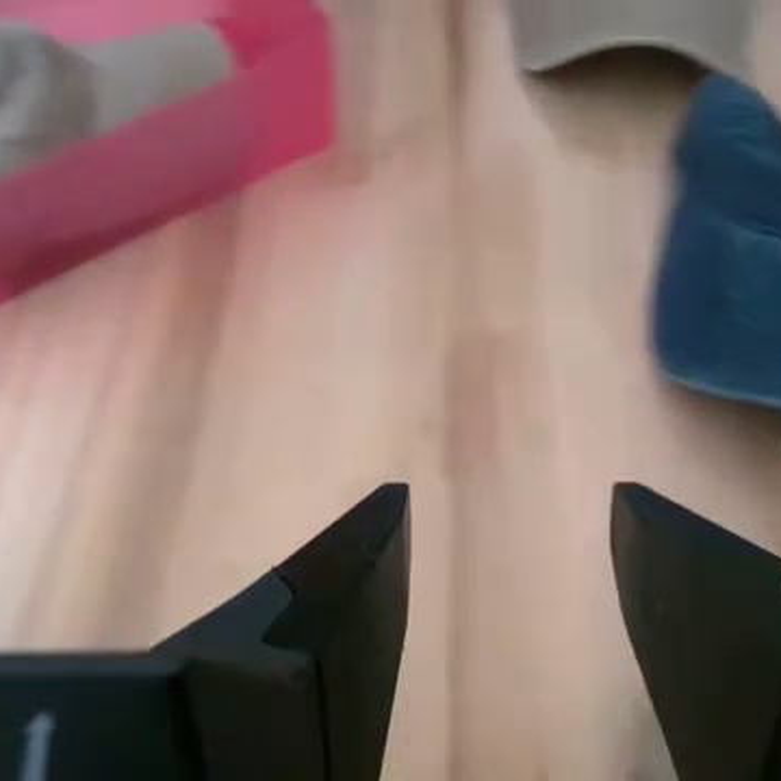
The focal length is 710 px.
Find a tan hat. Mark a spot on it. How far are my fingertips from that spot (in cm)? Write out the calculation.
Where the fingertips would meet: pixel (515, 520), depth ≈ 11.0 cm
Tan hat: pixel (567, 31), depth ≈ 40.0 cm
Ahead = object depth − fingertip depth = 40.0 − 11.0 = 29.0 cm
Right of the fingertips ≈ 5.7 cm
Down from the fingertips ≈ -22.9 cm
Distance = √(ahead² + right² + down²) = √(29.0² + 5.7² + (-22.9)²) = 37.4 cm
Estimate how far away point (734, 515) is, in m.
0.280
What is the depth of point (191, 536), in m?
0.287
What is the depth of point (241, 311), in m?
0.346
